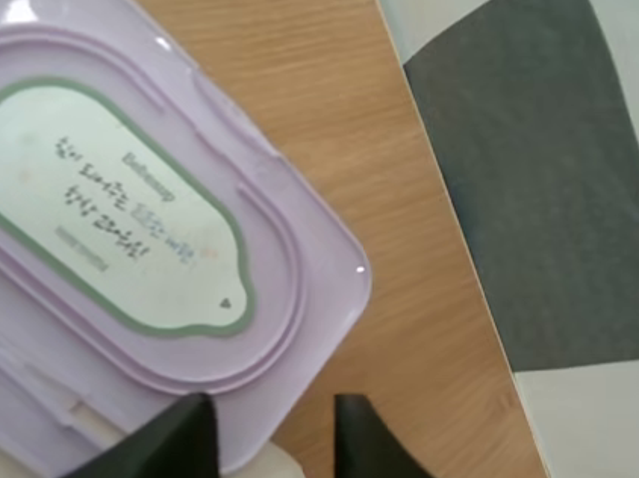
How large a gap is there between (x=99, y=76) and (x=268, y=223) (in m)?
0.07

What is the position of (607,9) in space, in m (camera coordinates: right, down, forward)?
(0.097, -0.077, 0.193)

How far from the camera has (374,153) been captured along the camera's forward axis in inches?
9.36

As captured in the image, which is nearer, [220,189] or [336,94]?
[220,189]

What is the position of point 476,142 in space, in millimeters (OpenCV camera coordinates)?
(65, -40, 242)

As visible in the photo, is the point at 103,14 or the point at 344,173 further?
the point at 344,173

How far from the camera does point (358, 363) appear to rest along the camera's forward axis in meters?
0.21

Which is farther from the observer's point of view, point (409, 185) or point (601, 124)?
point (409, 185)

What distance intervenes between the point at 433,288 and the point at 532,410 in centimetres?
7.3

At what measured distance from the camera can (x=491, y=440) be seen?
23.6 centimetres

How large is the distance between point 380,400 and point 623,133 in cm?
12.7

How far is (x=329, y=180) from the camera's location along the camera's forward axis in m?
0.23

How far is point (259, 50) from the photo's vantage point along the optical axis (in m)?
0.22

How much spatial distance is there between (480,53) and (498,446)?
0.16 m

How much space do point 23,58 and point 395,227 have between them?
14.0cm

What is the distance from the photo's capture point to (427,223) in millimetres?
244

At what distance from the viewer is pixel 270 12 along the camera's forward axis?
0.23m

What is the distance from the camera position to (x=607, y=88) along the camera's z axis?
19.9 centimetres

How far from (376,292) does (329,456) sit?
0.06 m

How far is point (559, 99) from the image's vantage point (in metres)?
0.21

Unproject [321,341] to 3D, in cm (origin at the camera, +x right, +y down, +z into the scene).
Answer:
(0.1, 3.6, 20.8)
